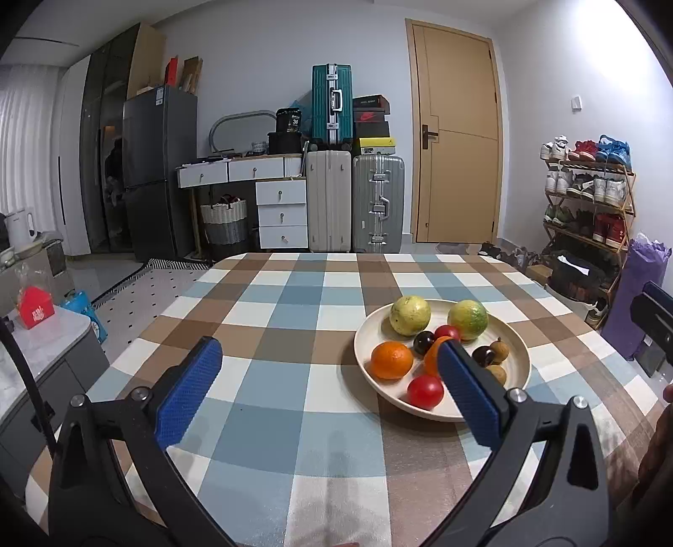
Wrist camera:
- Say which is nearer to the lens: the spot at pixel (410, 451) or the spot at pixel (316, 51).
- The spot at pixel (410, 451).
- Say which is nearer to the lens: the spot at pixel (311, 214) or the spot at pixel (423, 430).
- The spot at pixel (423, 430).
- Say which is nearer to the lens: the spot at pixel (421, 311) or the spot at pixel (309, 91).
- The spot at pixel (421, 311).
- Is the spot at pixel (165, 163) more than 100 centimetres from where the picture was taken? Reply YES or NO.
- YES.
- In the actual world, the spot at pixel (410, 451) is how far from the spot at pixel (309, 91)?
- 234 centimetres.
